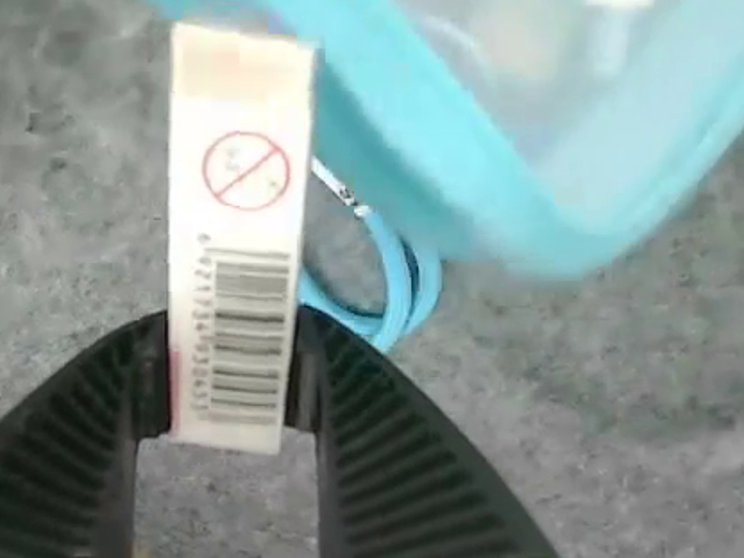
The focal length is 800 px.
- So how far away from us is the white tag in this picture? Roughly is fine. Say it as you would aloud.
- four inches
